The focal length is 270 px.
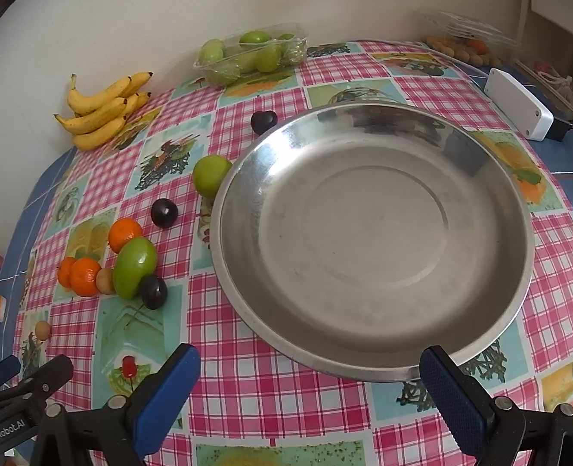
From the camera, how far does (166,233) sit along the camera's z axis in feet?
0.78

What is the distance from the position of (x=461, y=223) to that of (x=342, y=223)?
9.5 centimetres

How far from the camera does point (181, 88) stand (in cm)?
44.7

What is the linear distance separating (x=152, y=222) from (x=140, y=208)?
0.04 metres

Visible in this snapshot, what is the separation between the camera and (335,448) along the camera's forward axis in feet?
0.37

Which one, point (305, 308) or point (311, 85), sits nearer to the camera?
point (305, 308)

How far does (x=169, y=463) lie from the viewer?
0.401ft

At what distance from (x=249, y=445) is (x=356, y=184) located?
211 millimetres

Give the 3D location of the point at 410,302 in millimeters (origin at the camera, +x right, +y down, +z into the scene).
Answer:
(80, 44, 154)

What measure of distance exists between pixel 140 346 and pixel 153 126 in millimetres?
342

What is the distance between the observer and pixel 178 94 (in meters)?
0.43

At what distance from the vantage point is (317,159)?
0.24 m

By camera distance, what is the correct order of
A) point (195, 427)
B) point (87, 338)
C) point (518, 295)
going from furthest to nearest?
point (87, 338) → point (195, 427) → point (518, 295)

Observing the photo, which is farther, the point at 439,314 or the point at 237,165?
the point at 237,165

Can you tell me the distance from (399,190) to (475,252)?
0.259 ft

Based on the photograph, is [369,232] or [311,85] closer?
[369,232]

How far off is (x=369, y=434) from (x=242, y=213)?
6.95 inches

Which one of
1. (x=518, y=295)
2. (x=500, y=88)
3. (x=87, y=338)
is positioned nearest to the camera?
(x=518, y=295)

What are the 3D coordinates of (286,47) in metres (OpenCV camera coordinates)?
(-0.006, -0.289, 0.337)

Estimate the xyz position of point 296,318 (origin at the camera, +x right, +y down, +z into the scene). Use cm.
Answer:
(0.6, 5.4, 16.0)

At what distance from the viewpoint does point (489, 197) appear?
16.6cm

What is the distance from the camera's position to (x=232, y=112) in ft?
1.06

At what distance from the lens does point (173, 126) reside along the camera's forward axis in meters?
0.35
